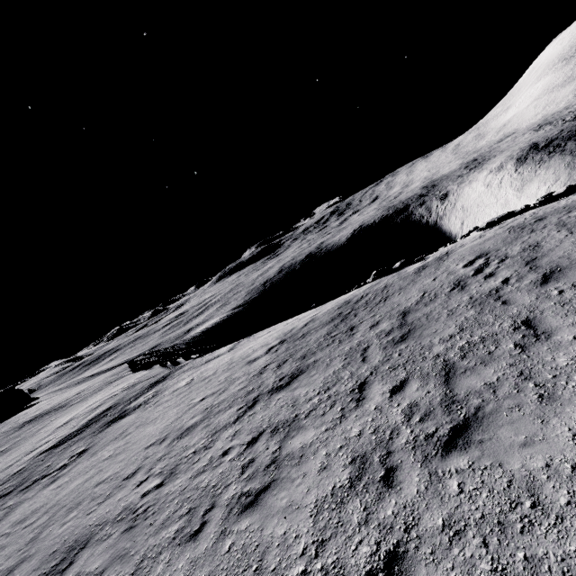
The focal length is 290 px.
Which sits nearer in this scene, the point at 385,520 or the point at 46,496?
the point at 385,520

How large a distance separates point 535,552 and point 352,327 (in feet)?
28.4

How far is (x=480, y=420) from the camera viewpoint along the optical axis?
5000 millimetres

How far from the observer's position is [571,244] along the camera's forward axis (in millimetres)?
8953

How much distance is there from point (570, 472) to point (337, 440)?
12.3 ft

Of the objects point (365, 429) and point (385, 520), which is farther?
point (365, 429)

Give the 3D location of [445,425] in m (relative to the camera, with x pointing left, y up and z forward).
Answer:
(-2.89, -2.51, 5.27)

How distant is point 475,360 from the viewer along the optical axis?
6.40 meters

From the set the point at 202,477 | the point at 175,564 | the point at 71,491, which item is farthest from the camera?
the point at 71,491

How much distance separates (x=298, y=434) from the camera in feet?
23.6

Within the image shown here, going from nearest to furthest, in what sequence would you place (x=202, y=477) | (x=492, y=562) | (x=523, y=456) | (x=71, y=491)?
1. (x=492, y=562)
2. (x=523, y=456)
3. (x=202, y=477)
4. (x=71, y=491)

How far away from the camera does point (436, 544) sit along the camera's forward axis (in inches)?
146

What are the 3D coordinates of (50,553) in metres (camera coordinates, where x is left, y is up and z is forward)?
(6.53, -7.30, 7.93)

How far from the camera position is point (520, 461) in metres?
4.10

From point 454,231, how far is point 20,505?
84.0m

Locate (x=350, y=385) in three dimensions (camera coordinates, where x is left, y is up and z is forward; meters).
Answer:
(-1.73, -2.70, 7.97)

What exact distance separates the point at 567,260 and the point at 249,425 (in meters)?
10.4

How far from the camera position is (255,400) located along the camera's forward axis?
10133 mm

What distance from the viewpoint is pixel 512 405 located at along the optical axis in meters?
4.96

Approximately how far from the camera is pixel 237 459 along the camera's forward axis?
752cm

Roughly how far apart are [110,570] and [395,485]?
6461 millimetres

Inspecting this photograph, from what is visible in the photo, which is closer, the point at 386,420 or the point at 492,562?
the point at 492,562

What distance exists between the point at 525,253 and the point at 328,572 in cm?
1098
